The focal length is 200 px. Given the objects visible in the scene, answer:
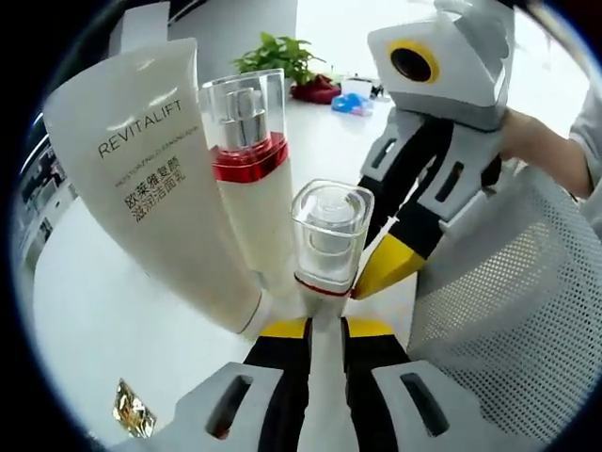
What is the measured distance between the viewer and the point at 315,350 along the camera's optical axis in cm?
13.8

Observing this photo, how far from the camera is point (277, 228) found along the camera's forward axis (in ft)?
0.36

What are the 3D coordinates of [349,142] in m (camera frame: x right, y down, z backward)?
(0.065, -0.199, -0.411)

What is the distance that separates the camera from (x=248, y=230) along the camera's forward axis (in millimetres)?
100

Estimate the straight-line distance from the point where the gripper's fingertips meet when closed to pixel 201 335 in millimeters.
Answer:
112

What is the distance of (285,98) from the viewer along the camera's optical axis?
30.16 inches

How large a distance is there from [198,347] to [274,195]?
5.86 inches

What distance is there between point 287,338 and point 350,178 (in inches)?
10.45

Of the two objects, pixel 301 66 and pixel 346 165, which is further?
pixel 301 66

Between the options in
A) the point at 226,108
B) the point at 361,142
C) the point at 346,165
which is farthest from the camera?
the point at 361,142

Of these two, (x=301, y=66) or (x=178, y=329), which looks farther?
(x=301, y=66)

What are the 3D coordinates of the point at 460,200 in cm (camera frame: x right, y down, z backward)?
(7.0, -1.6, -8.1)

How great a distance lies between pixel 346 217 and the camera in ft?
0.22

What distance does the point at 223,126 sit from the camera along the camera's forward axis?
2.71 inches

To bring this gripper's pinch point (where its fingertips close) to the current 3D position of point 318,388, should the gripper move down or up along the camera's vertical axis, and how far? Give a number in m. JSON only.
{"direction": "down", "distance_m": 0.068}

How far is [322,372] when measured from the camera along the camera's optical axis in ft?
0.41

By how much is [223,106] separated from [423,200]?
10.6cm

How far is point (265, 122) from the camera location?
0.261 feet

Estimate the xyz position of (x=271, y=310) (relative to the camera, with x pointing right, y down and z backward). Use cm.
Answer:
(-4.3, 6.8, -16.1)

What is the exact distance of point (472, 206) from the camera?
7.7 cm

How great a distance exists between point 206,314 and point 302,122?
1.823 ft

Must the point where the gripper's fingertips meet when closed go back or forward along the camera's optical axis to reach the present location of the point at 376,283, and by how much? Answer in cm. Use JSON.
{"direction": "back", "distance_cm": 1.8}

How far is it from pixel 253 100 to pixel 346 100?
2.225ft

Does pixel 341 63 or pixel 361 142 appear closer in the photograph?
pixel 361 142

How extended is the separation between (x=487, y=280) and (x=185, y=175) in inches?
8.56

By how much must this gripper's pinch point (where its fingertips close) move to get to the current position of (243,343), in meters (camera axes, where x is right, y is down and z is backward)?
(-0.062, 0.042, -0.013)

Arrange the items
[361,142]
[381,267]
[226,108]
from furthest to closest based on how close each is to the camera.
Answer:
[361,142], [381,267], [226,108]
